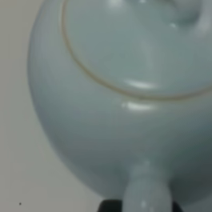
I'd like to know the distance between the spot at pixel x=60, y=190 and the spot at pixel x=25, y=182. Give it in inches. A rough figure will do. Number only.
1

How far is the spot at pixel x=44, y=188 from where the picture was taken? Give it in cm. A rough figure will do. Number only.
27

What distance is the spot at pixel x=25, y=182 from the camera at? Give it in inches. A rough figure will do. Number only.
11

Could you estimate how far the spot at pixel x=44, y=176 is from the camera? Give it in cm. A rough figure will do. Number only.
27

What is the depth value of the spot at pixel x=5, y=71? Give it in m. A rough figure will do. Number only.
0.29

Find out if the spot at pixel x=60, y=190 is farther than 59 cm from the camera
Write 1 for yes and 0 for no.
0

